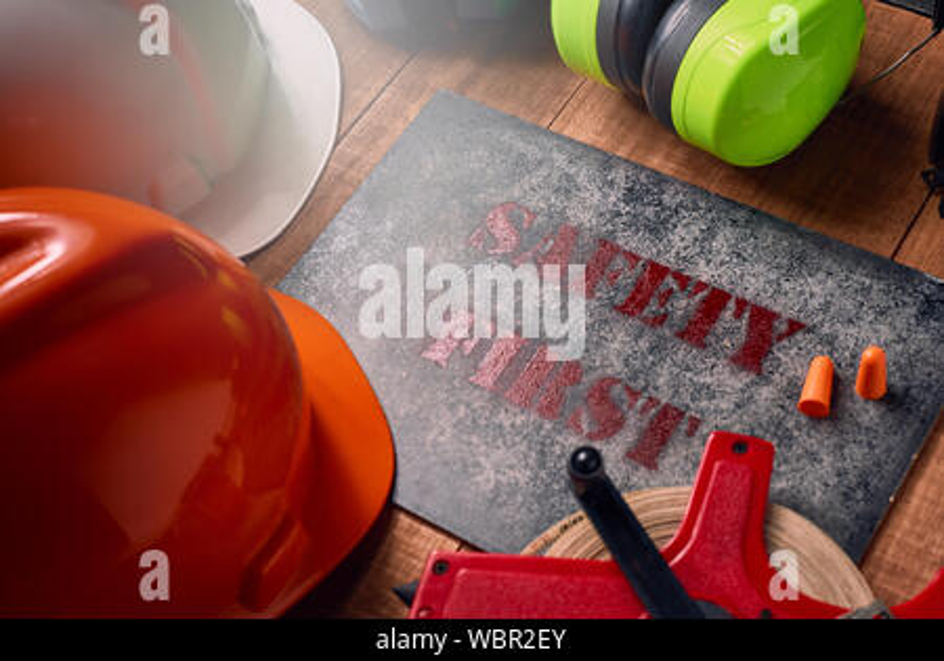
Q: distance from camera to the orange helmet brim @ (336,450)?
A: 0.557 metres.
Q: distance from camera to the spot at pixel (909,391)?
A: 0.559 metres.
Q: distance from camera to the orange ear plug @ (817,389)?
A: 0.554 metres.
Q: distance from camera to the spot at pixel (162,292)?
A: 0.475 metres.
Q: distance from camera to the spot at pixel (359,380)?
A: 0.582 metres.
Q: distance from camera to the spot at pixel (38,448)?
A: 0.450 metres.
